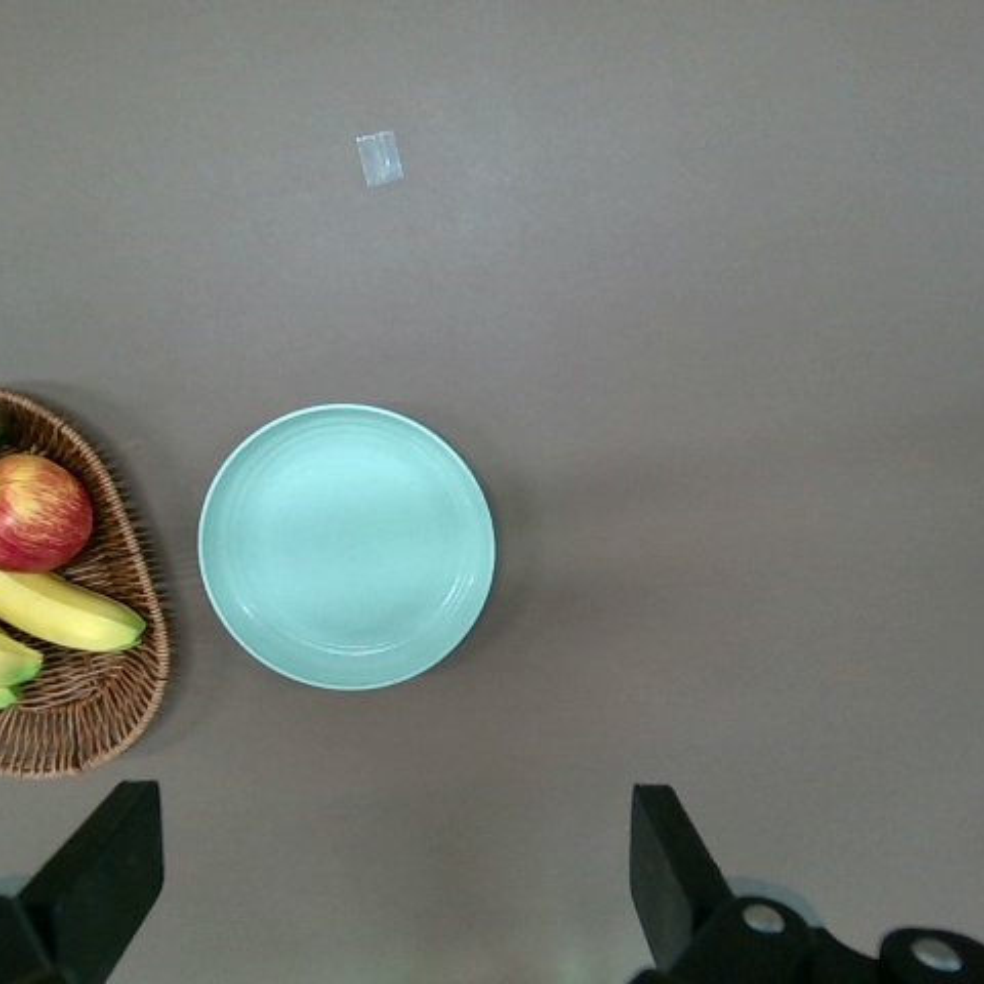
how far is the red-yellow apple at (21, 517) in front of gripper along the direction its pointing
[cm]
Roughly 31.1cm.
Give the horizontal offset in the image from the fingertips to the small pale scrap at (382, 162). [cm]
About 3.3cm left, I think.
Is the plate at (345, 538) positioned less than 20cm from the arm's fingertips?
No.
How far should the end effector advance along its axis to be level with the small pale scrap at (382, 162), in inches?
Estimated 14.2in.
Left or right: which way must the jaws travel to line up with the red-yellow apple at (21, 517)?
Should be left.
